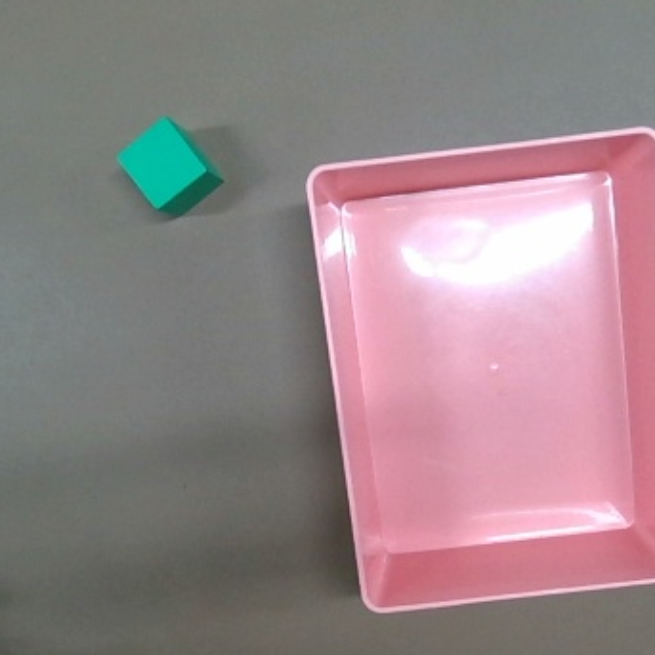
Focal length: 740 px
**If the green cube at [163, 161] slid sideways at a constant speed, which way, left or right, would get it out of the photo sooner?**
left

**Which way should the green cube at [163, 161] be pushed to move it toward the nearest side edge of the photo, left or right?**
left

